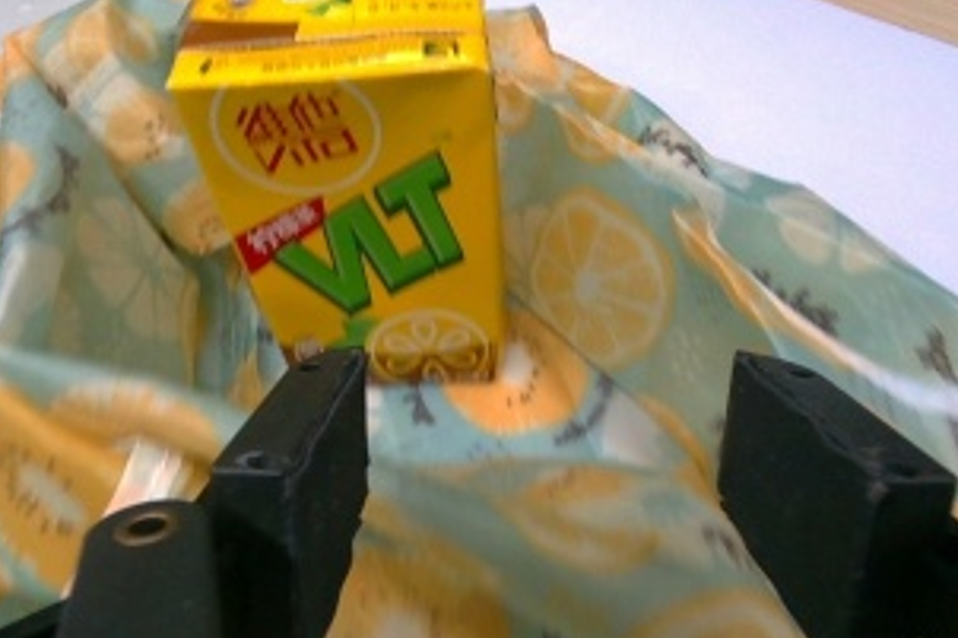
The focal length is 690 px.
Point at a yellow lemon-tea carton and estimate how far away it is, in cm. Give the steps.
Pixel: (350, 163)
Edges: (210, 189), (495, 174)
Size in pixels = √((495 − 210)² + (189 − 174)²) = 285 px
Actual size ≈ 6.3 cm
Distance from the camera = focal length × actual size ÷ size in pixels = 690 × 6.3 ÷ 285 = 15.3 cm
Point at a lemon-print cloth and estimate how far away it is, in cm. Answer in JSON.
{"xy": [632, 284], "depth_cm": 17.9}
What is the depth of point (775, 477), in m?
0.086
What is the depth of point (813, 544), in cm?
7.8
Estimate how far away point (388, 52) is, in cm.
13.5
